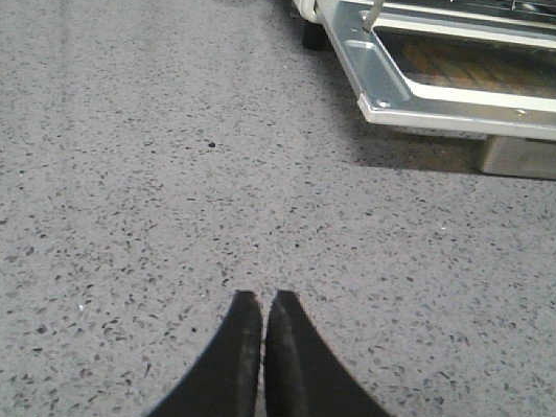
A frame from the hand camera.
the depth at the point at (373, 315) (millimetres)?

about 187 millimeters

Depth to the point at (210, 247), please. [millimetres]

about 200 millimeters

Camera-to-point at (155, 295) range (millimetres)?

about 178 millimeters

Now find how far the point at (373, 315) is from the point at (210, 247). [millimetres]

about 66 millimeters

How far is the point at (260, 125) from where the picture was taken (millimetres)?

about 283 millimeters

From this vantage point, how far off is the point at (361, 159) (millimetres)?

about 272 millimeters

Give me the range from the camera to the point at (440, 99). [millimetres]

about 263 millimeters

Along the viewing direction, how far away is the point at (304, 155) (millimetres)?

about 265 millimeters

